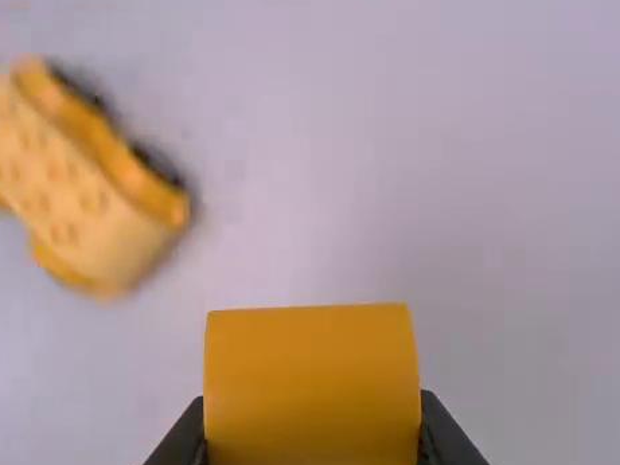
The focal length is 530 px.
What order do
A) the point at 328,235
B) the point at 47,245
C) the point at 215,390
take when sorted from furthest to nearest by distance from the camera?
the point at 328,235, the point at 47,245, the point at 215,390

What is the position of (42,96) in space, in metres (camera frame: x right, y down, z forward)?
(-0.105, -0.054, 0.206)

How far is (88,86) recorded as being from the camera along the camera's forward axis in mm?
236

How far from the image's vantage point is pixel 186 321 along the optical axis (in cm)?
22.9

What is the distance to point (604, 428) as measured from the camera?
0.21 metres

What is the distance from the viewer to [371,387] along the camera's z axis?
7.8 centimetres

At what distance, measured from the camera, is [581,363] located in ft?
0.69

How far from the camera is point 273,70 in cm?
22.6

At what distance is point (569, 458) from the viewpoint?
210 millimetres

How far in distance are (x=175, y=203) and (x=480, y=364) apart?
0.459ft

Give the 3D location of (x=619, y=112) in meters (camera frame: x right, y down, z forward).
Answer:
(0.124, -0.048, 0.209)

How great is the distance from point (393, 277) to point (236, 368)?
149 millimetres

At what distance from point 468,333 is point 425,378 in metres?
0.03

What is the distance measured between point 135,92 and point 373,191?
114mm

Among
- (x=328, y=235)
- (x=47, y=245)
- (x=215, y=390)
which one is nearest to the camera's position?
(x=215, y=390)

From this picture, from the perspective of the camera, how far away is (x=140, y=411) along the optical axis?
0.760 ft

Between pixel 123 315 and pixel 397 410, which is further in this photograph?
pixel 123 315

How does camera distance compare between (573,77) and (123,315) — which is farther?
(123,315)

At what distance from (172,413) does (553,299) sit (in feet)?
0.55

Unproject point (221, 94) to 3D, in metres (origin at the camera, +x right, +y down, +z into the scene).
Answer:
(-0.038, -0.060, 0.228)

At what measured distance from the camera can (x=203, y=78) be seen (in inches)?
9.03

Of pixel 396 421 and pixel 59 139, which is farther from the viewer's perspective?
pixel 59 139

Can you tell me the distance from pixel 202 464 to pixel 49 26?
0.23 meters
